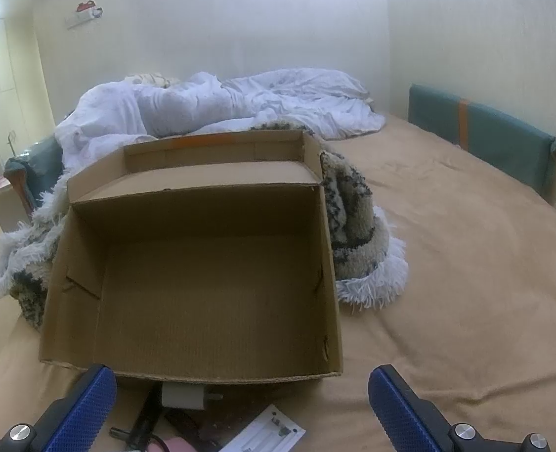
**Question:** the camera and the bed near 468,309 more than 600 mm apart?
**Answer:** No

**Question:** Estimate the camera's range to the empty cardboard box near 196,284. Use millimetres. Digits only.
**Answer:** 356

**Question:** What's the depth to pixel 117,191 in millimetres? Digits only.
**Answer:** 319

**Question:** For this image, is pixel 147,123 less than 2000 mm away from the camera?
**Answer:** Yes

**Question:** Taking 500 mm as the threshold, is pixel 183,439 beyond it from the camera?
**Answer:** No

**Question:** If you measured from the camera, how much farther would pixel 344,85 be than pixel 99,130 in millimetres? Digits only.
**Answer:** 909

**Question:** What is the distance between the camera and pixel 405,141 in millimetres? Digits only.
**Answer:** 1118

